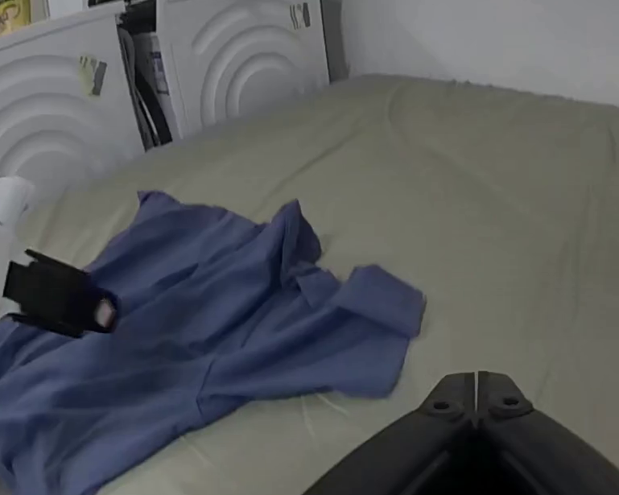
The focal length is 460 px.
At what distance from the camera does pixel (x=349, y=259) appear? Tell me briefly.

Around 49.8 cm.

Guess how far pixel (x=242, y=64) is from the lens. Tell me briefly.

The camera is 121.2 cm from pixel (x=242, y=64).

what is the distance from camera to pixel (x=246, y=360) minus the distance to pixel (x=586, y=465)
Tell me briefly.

31.8 cm more distance.

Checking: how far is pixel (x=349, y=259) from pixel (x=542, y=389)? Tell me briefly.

It's about 25.4 cm.

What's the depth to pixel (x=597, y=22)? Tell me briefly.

Estimated at 82.5 cm.

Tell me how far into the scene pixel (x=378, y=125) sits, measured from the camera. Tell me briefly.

The depth is 86.7 cm.

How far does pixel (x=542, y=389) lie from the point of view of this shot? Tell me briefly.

That's 29.6 cm.

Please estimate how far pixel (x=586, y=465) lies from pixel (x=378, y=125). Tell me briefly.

It's about 85.3 cm.

